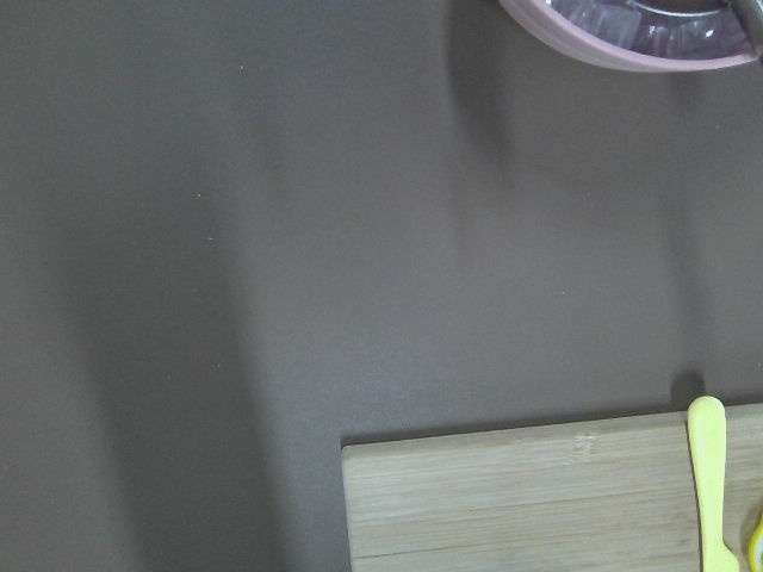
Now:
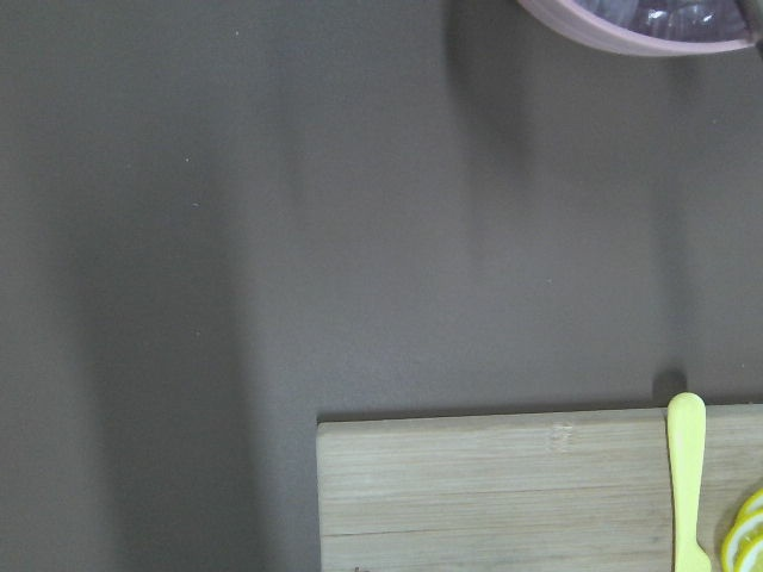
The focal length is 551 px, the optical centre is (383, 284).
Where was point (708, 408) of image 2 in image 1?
[727, 409]
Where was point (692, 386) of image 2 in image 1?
[710, 389]
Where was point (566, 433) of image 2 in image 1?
[589, 442]
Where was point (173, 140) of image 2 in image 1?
[184, 176]
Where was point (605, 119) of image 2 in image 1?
[609, 131]
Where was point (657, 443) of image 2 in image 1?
[679, 448]
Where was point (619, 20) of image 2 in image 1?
[620, 39]
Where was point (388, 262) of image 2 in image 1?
[402, 284]
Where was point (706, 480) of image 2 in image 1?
[729, 481]
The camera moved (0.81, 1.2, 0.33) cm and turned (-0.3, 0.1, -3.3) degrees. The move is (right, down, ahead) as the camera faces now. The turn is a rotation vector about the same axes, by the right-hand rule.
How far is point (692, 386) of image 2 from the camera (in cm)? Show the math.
In image 1: (710, 389)
Lens distortion: small
Corrected for the turn = (710, 389) rotated by (0.3, -0.1, 3.3) degrees = (702, 404)
Disparity in y = 404 - 386 = 18 px
Pixels from centre = 404 - 284 = 120 px
Depth = (focal length * move down - pixels from centre * move ahead) / disparity = (551 * 1.2 - 120 * 0.33) / 18 = (661.2 - 39.6) / 18 = 621.6 / 18 = 34.5 cm
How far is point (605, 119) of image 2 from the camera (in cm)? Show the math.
In image 1: (609, 131)
Lens distortion: small
Corrected for the turn = (609, 131) rotated by (0.3, -0.1, 3.3) degrees = (617, 141)
Disparity in y = 141 - 119 = 22 px
Pixels from centre = 141 - 284 = -143 px
Depth = (focal length * move down - pixels from centre * move ahead) / disparity = (551 * 1.2 - (-143) * 0.33) / 22 = (661.2 - (-47.19)) / 22 = 708.39 / 22 = 32.2 cm
